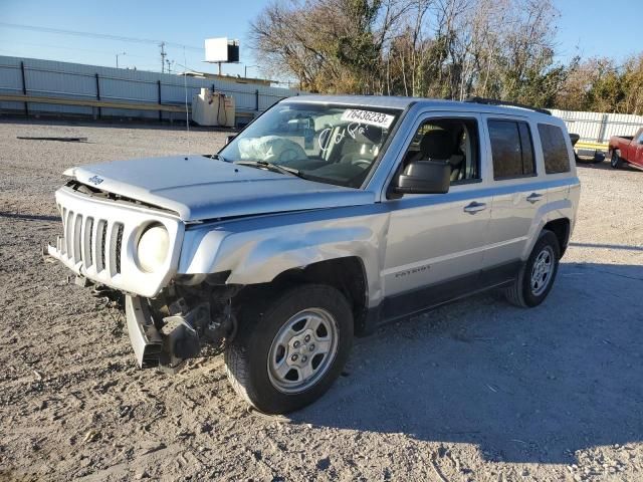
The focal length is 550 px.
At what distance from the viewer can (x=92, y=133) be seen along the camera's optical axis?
22328 mm

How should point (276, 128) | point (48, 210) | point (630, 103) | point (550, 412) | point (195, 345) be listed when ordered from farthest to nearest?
1. point (630, 103)
2. point (48, 210)
3. point (276, 128)
4. point (550, 412)
5. point (195, 345)

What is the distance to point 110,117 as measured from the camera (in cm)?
2933

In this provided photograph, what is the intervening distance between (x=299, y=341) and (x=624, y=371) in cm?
283

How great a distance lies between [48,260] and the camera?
390cm

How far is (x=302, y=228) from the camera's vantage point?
323 cm

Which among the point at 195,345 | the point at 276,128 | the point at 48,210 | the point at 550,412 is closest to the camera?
the point at 195,345

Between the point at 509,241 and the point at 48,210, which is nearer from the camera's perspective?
the point at 509,241

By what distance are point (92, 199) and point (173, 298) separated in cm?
84

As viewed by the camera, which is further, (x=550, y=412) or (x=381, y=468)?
(x=550, y=412)

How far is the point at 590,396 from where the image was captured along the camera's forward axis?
403cm

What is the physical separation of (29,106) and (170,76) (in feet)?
26.5

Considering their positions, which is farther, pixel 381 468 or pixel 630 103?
pixel 630 103

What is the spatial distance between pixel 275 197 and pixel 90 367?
185 centimetres

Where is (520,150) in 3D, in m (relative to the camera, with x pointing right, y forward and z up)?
(1.88, 5.18, 0.86)

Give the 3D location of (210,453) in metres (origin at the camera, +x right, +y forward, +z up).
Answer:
(-0.62, 3.06, -1.18)

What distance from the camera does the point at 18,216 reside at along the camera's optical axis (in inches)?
296

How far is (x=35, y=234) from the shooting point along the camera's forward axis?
6684mm

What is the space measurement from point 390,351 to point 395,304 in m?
0.61

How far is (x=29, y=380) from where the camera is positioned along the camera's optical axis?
3588mm

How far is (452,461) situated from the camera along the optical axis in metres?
3.19

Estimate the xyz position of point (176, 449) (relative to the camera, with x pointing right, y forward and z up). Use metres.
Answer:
(-0.81, 3.07, -1.16)

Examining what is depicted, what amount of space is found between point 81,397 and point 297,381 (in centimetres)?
136
